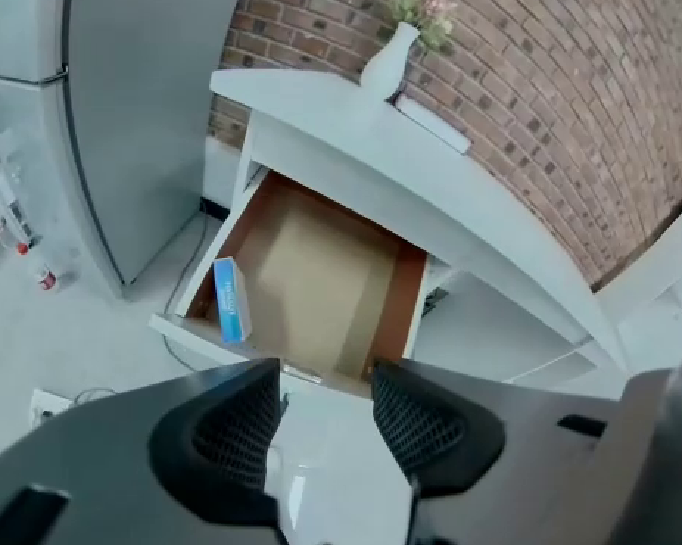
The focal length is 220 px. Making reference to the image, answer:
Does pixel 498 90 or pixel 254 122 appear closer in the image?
pixel 254 122

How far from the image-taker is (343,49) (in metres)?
0.487

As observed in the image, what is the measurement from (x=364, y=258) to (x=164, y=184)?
2.328ft

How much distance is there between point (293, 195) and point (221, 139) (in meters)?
0.616

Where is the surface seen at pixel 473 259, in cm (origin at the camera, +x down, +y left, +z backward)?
(-1.5, -17.6, -27.3)

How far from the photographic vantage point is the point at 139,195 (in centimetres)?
49.1

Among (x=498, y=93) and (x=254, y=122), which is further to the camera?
(x=498, y=93)

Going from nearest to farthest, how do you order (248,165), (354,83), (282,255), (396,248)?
(248,165) → (282,255) → (396,248) → (354,83)

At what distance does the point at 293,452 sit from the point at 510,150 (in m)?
1.291

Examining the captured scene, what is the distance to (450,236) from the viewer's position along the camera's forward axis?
9.90 inches

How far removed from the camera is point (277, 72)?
0.221 meters

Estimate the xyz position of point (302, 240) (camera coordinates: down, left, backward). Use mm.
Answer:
(-58, 70, -399)

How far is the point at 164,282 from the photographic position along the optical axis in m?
0.718

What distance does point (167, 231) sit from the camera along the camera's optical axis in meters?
0.741

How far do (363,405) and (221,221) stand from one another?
40.40 inches

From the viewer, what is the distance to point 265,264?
1.214 feet

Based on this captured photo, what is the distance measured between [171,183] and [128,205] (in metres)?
0.203

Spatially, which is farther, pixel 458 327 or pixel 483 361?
pixel 458 327

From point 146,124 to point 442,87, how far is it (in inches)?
33.87

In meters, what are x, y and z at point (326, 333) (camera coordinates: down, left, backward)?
(0.107, 0.025, -0.381)

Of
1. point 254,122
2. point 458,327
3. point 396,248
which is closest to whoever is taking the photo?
point 254,122

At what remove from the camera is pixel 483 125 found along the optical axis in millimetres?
591

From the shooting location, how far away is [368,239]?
445mm
